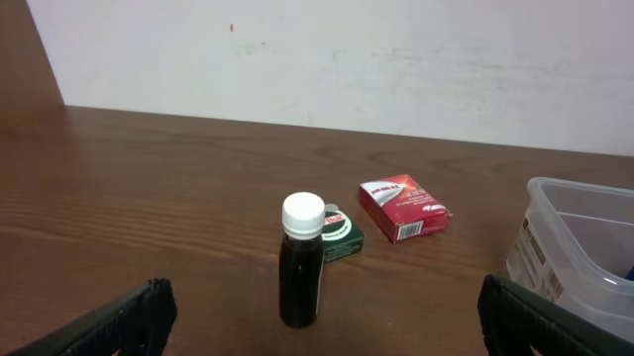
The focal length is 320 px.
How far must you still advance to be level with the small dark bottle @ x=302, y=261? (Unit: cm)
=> 10.3 centimetres.
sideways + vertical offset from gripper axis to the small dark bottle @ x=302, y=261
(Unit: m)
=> Move 0.010 metres left and 0.077 metres down.
